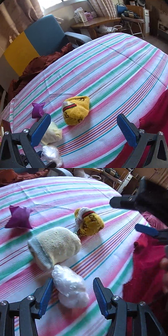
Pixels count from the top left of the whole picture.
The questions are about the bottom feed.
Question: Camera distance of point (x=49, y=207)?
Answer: Its depth is about 21.4 centimetres.

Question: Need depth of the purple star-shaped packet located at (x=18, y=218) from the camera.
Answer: Looks like 13.4 centimetres.

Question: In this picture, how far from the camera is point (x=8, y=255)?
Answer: The camera is 12.3 centimetres from point (x=8, y=255).

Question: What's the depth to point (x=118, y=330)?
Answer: About 4.2 centimetres.

